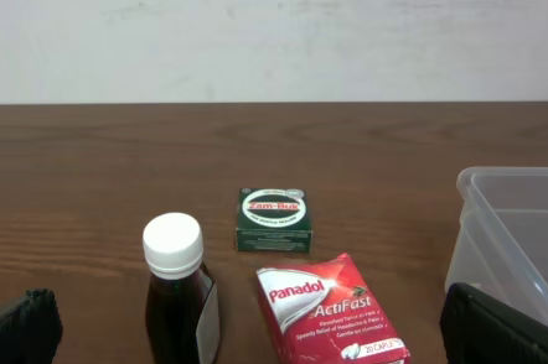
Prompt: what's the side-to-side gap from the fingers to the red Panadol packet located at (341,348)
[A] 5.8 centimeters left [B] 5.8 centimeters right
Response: B

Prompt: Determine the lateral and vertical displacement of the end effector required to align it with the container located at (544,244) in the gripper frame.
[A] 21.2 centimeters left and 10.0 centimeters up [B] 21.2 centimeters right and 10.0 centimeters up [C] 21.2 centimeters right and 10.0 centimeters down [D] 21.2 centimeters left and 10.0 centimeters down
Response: C

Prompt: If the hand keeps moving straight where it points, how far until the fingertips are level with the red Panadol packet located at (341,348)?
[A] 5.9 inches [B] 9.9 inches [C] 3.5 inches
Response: C

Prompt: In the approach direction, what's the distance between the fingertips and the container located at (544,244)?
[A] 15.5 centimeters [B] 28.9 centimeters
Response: A

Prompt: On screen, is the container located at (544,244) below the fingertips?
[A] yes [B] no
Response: B

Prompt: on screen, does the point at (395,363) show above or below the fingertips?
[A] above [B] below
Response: B

